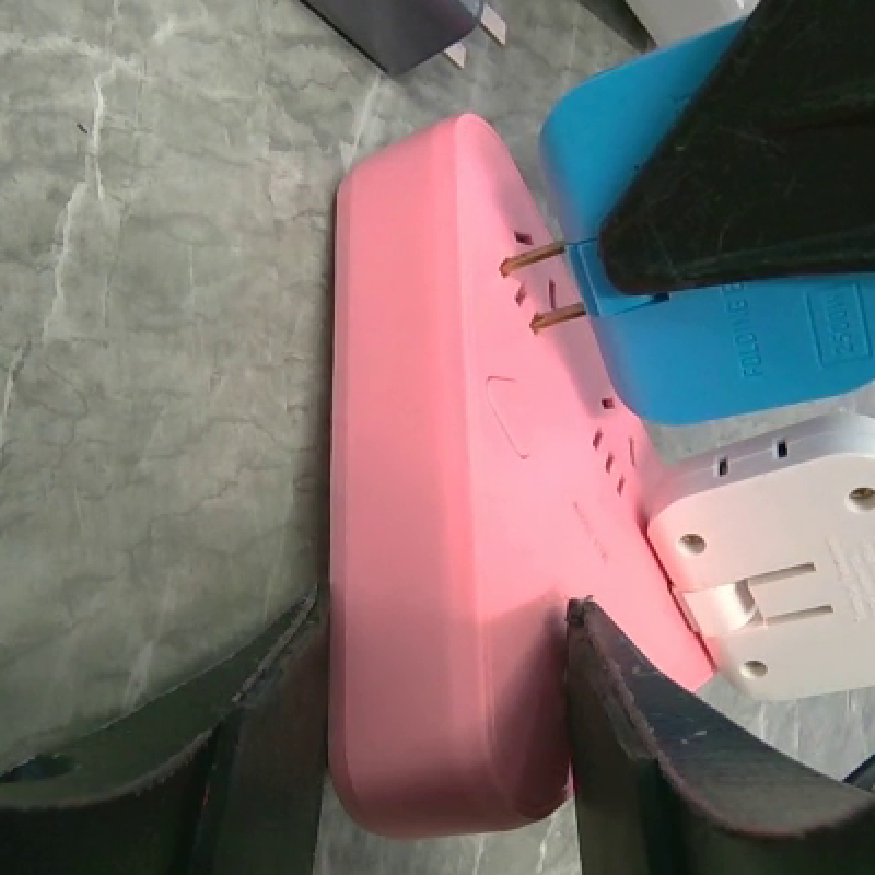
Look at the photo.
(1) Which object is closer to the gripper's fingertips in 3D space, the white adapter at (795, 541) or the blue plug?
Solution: The blue plug
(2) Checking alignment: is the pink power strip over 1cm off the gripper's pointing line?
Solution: Yes
